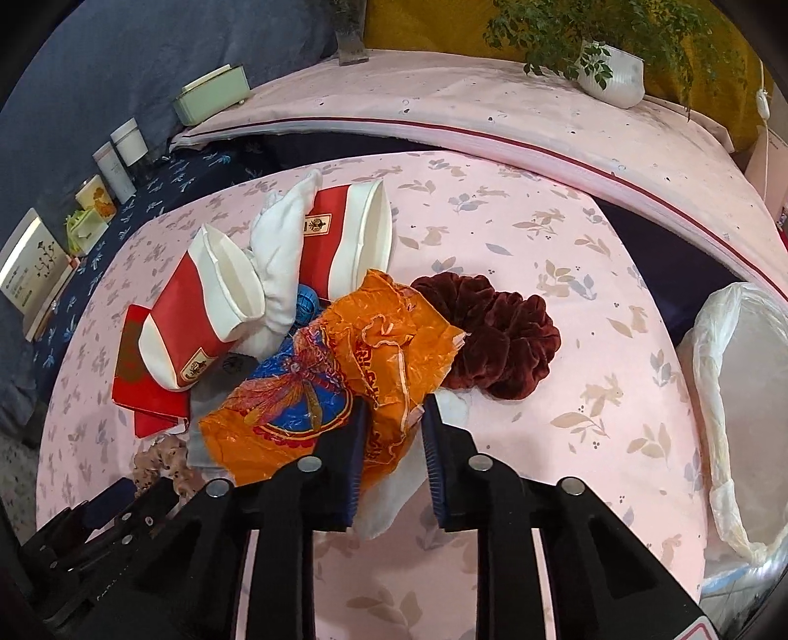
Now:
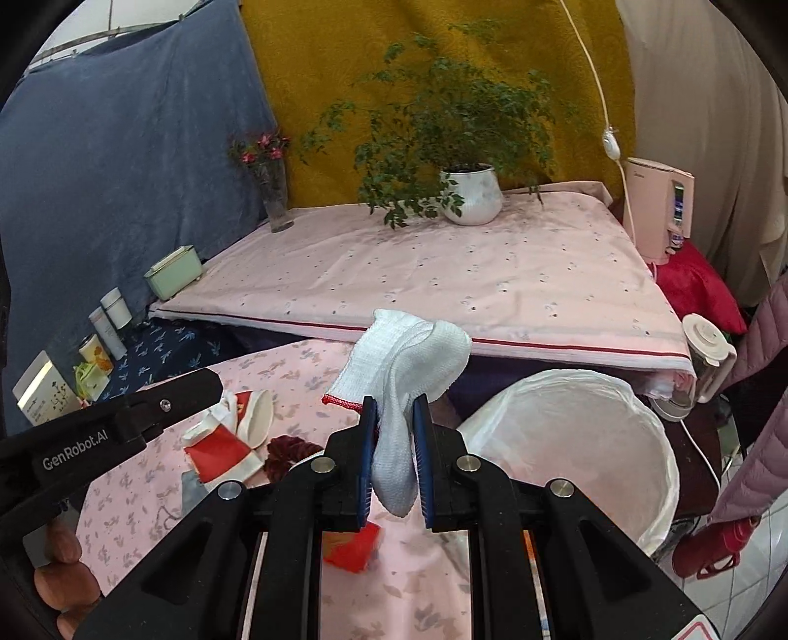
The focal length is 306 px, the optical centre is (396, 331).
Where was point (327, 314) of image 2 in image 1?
[477, 120]
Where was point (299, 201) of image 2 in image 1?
[376, 41]
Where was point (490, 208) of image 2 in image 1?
[635, 96]
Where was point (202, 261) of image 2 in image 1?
[249, 86]
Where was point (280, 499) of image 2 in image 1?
on the gripper
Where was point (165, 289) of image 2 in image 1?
[197, 112]
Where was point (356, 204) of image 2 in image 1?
[450, 54]
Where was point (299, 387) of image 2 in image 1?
[438, 203]
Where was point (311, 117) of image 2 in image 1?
out of view
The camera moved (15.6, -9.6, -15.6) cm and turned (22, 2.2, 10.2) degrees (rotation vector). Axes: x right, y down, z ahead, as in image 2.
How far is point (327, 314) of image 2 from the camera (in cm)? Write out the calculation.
Match in image 1: (477, 120)
Lens distortion: too large to triangulate
Depth ≈ 48.9 cm
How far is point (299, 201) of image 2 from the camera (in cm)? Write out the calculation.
Match in image 1: (376, 41)
Lens distortion: too large to triangulate
Depth ≈ 116.7 cm
